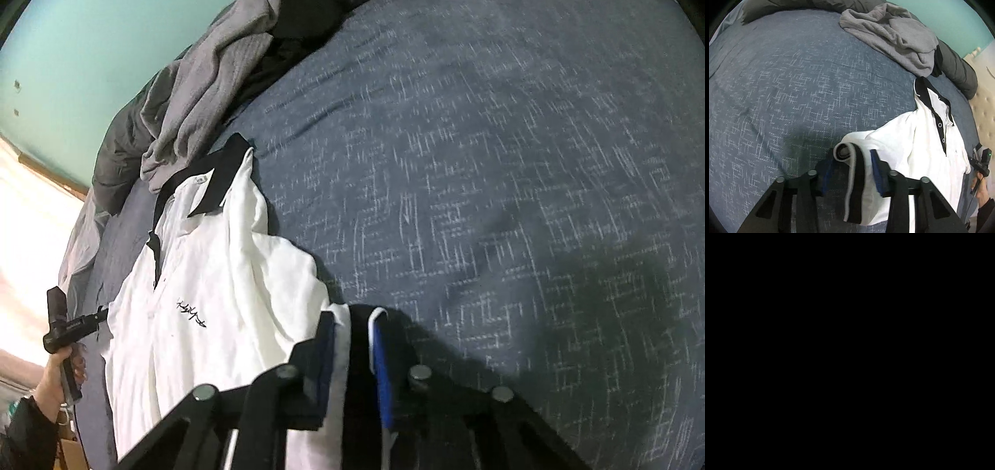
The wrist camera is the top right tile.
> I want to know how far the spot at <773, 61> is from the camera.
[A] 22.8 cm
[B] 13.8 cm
[B]
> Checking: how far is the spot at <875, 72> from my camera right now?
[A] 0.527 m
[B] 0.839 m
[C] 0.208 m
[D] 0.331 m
[C]
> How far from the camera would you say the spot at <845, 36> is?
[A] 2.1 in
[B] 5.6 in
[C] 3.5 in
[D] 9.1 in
[D]
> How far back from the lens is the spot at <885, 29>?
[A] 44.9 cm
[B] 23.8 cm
[B]
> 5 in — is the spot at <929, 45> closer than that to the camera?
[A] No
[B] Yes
[A]
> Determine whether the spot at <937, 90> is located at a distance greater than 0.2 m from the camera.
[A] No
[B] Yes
[B]
